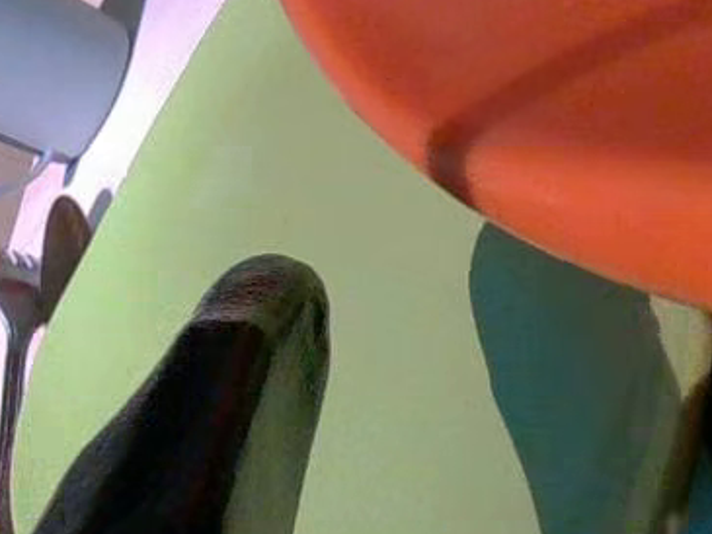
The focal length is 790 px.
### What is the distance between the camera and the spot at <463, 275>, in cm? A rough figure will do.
13 centimetres

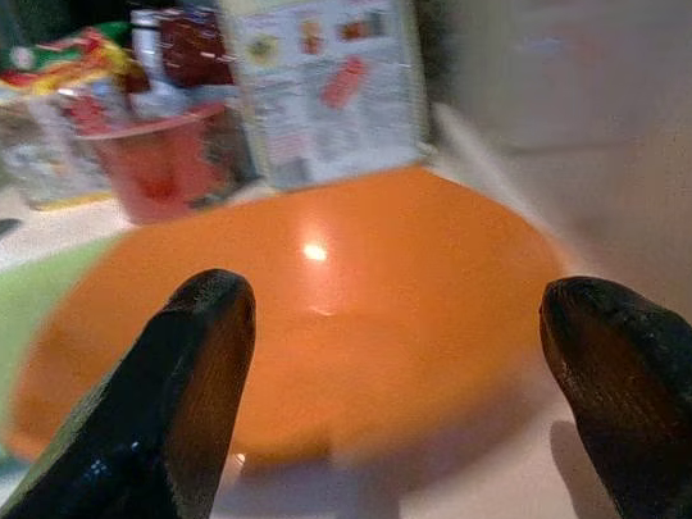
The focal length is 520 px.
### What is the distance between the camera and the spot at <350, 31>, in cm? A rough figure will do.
38 centimetres

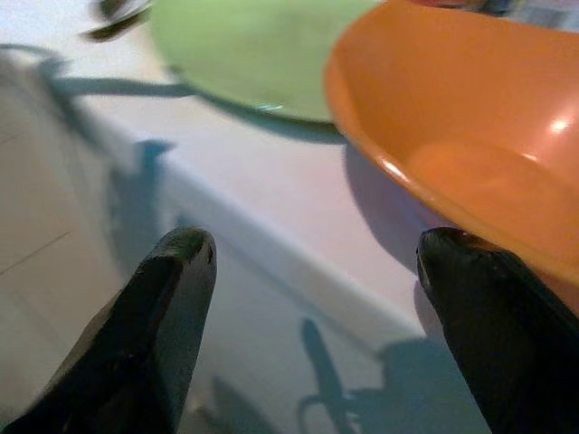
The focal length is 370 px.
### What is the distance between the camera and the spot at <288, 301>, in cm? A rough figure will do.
18 centimetres

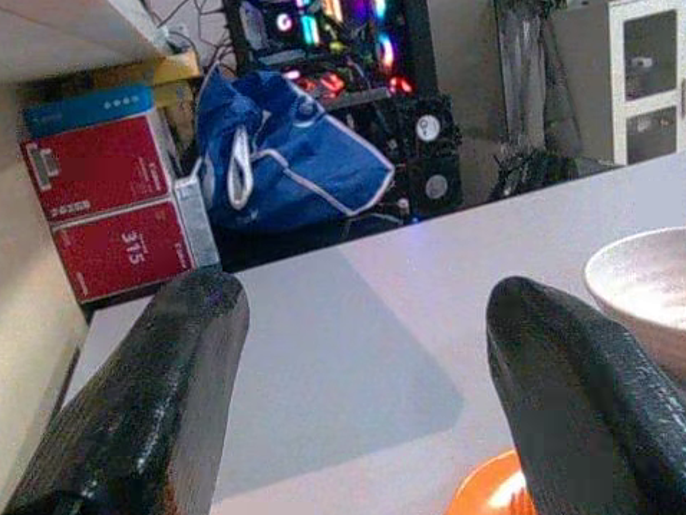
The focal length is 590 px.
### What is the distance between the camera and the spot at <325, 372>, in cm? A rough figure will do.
46 centimetres

